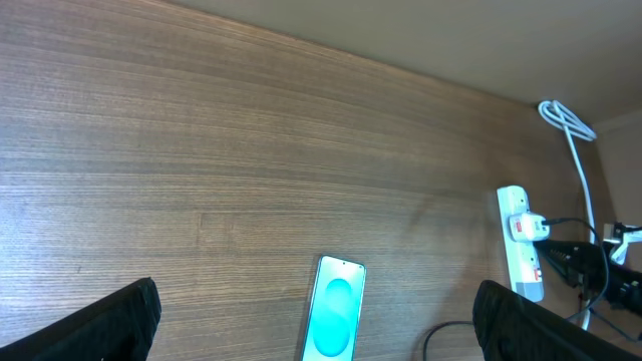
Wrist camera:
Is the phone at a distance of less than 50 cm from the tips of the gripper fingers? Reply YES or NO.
YES
